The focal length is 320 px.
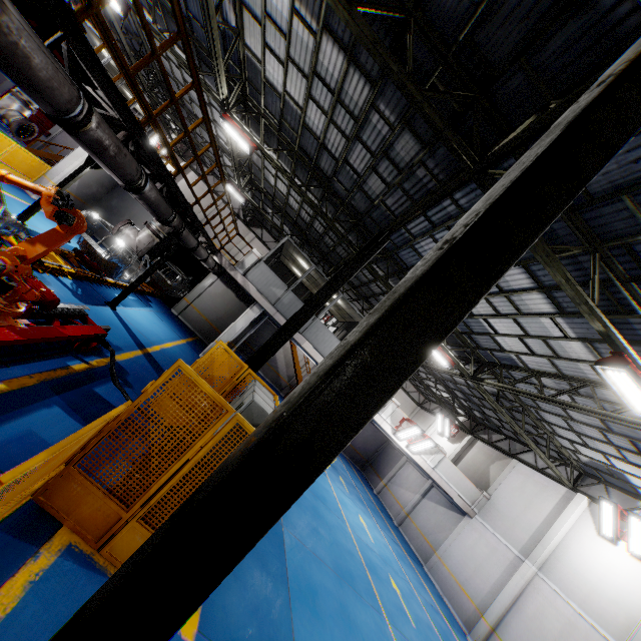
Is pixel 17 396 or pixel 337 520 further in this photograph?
pixel 337 520

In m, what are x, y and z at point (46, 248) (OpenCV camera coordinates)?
(-4.41, -1.15, 5.16)

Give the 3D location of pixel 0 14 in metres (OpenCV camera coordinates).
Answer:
(-2.66, -2.54, 2.66)

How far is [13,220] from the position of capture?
671cm

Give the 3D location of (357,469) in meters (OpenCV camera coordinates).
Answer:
(3.25, 13.24, 28.53)

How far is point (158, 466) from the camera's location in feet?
13.0

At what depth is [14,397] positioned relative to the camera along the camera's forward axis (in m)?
4.66

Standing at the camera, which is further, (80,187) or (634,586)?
(80,187)

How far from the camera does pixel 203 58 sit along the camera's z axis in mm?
13203

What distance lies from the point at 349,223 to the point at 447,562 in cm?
1825

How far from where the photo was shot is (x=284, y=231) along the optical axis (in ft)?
78.2

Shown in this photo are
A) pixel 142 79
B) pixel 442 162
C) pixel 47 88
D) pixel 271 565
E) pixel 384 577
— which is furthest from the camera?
pixel 142 79

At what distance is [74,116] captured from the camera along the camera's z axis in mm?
3873

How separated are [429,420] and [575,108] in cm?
2822

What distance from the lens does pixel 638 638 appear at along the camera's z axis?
10352 millimetres

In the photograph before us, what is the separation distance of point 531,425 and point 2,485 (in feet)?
63.6

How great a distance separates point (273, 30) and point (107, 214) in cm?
1439

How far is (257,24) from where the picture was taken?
9211 mm

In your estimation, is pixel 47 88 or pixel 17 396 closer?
pixel 47 88

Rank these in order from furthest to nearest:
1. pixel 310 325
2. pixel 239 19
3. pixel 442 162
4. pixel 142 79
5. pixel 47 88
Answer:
pixel 142 79, pixel 310 325, pixel 239 19, pixel 442 162, pixel 47 88

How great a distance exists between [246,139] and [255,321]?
33.3 feet

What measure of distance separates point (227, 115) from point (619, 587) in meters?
22.9

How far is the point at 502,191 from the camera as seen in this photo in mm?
2336
